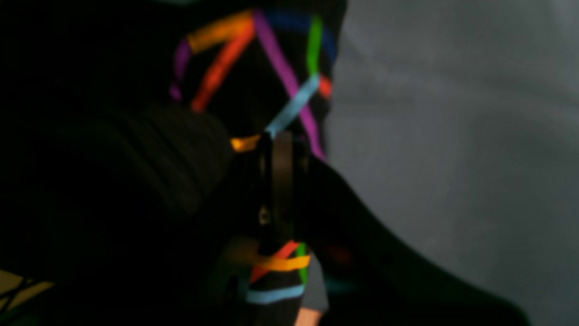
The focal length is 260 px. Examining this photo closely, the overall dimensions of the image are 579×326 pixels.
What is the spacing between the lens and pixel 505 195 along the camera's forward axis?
0.167 metres

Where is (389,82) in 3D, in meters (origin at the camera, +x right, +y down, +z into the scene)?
(0.065, -0.052, 0.168)

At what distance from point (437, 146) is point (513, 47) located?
0.084 metres

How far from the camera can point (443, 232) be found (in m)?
0.166

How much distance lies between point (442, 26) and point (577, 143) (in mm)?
119

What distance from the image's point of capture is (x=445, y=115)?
0.549 feet

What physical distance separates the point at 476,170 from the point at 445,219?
0.038 metres

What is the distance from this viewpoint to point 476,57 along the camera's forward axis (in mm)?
168

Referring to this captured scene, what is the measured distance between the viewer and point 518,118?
168mm

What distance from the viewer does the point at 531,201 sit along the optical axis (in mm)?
167

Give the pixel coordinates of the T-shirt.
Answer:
(250, 65)

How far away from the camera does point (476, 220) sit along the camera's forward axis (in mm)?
166

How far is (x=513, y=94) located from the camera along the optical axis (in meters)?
0.168

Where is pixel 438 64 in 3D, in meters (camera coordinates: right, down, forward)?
(0.097, -0.064, 0.169)

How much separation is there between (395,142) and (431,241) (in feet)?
0.223
